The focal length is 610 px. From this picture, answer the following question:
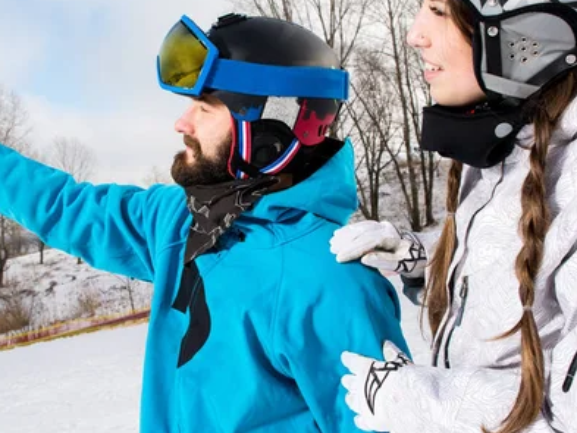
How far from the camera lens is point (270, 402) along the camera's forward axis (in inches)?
60.3

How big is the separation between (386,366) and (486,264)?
0.90 feet

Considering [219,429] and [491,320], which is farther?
[219,429]

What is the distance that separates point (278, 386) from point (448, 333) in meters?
0.50

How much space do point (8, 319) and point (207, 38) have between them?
17436mm

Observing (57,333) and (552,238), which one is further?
(57,333)

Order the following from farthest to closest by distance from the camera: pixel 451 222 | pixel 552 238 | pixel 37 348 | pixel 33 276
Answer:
pixel 33 276 > pixel 37 348 > pixel 451 222 > pixel 552 238

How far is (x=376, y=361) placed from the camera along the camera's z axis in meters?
1.23

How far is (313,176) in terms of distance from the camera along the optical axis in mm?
1736

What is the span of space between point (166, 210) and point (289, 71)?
61 cm

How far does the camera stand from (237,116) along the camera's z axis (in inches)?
70.1

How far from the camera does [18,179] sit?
6.89 feet

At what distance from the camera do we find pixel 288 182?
1.78 meters

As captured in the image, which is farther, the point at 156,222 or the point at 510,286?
the point at 156,222

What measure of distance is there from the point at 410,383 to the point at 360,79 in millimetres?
18426

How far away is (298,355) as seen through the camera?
58.0 inches

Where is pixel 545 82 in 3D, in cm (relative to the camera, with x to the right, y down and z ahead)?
(48, -25, 117)

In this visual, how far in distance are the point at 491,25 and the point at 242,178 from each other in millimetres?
851

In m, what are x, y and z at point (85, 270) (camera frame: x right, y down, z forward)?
(-9.80, 2.63, 28.87)

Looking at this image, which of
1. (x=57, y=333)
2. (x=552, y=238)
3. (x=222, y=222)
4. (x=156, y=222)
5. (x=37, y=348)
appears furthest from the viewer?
(x=57, y=333)

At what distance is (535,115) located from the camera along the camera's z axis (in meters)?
1.17

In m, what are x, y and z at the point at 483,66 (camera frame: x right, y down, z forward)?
(0.37, -0.28, 1.17)

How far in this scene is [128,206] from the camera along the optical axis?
2079 millimetres
